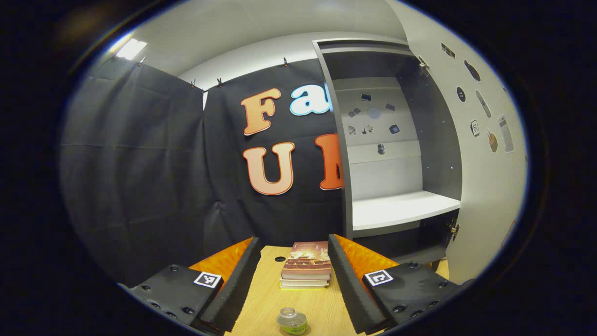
Looking at the bare white shelf at x=403, y=209 and the point at x=361, y=181, what sits nearer the lens is the bare white shelf at x=403, y=209.
The segment joining the point at x=338, y=116 and the point at x=361, y=181 has a length of 351 millimetres.
The point at x=272, y=114 lies at roughly 849 millimetres from the camera.
